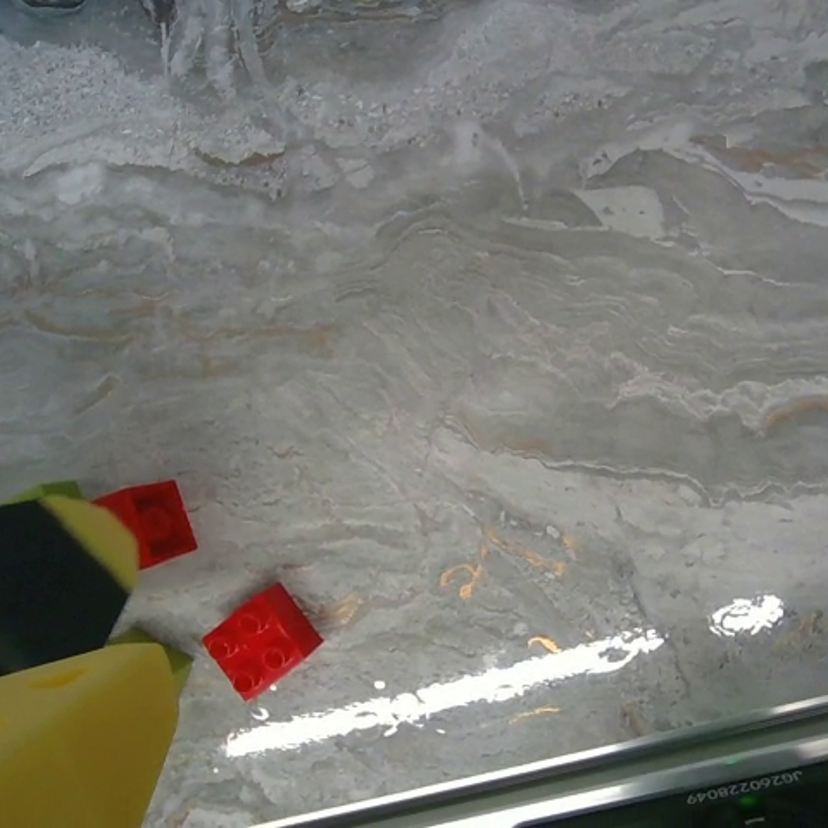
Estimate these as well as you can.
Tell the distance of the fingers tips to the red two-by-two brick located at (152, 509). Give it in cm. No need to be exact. About 22 cm from the red two-by-two brick located at (152, 509).
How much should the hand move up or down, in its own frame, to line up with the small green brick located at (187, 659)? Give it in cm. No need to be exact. The TCP, moving up or down in gripper coordinates to center on the small green brick located at (187, 659), needs to go 14 cm down.
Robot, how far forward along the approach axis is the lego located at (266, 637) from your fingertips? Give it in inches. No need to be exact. About 5 in, forward only.
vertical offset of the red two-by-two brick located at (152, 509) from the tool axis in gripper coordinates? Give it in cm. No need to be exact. For the arm to point straight at the red two-by-two brick located at (152, 509), its up/down shift in the tool frame is 8 cm down.
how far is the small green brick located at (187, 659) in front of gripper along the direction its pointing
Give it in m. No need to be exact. 0.14 m in the pointing direction.
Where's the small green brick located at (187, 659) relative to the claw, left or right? Confirmed: left.
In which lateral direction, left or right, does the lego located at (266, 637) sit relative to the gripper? Left, that's it.
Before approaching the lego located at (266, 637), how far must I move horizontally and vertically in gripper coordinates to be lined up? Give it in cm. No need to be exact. The in-plane displacement from the gripper axis to the lego located at (266, 637) amounts to 9 cm left and 12 cm down.
